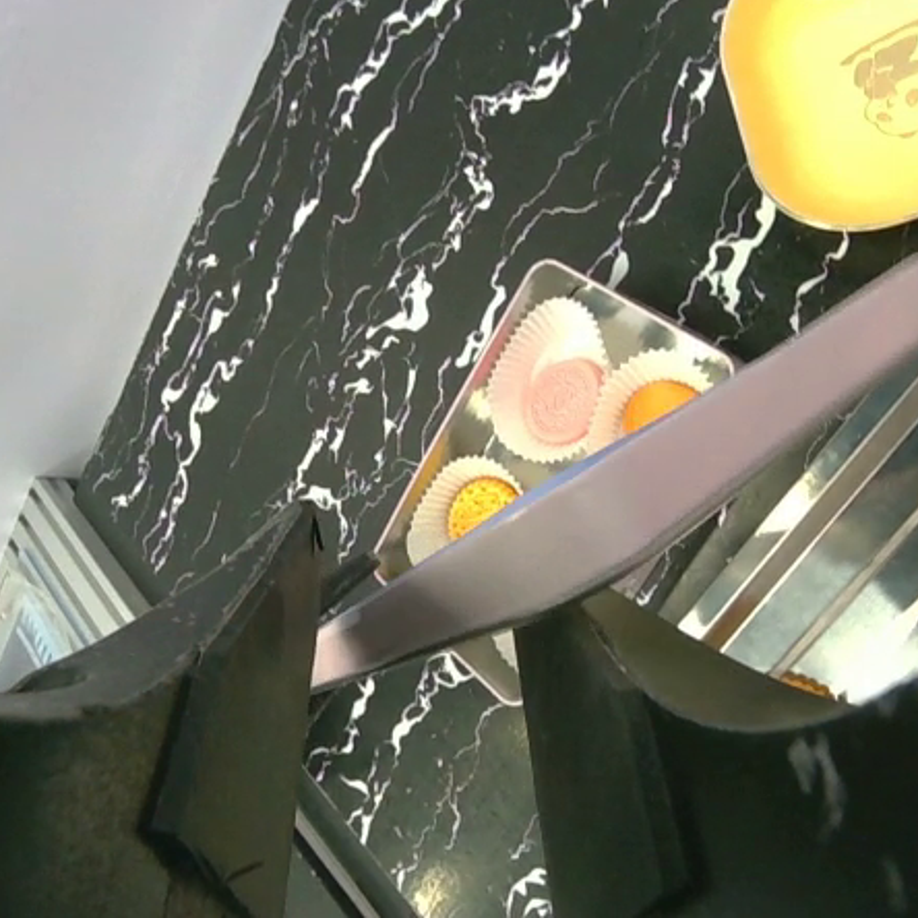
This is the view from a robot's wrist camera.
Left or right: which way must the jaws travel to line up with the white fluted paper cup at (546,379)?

right

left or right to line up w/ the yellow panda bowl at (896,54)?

right

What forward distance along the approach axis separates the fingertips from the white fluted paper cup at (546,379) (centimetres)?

approximately 21.1 cm

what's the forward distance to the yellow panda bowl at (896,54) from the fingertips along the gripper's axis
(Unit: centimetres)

approximately 26.5 cm

